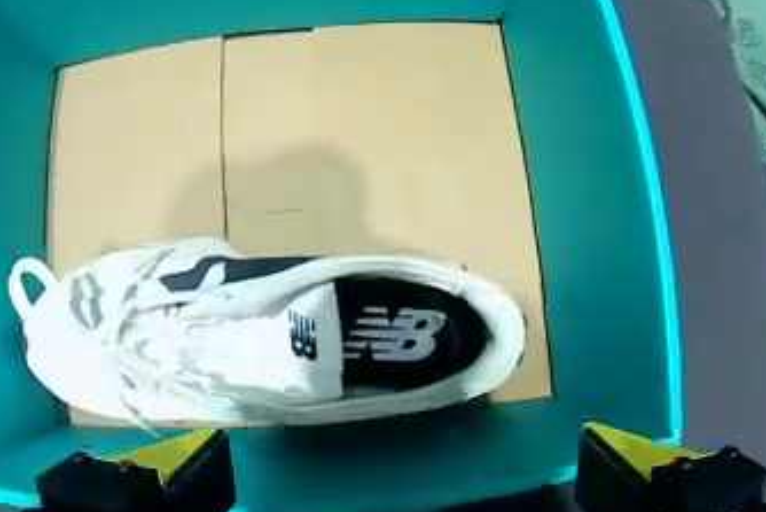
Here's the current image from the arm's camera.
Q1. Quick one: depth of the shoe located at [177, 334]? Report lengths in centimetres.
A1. In camera coordinates, the shoe located at [177, 334] has a depth of 21.0cm.

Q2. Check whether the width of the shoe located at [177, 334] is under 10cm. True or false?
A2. True

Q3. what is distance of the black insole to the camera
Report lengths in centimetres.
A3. The distance from the camera to the black insole is 26.5cm.

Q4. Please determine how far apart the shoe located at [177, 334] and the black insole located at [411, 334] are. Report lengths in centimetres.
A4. distance from the shoe located at [177, 334] to the black insole located at [411, 334] is roughly 12.3cm

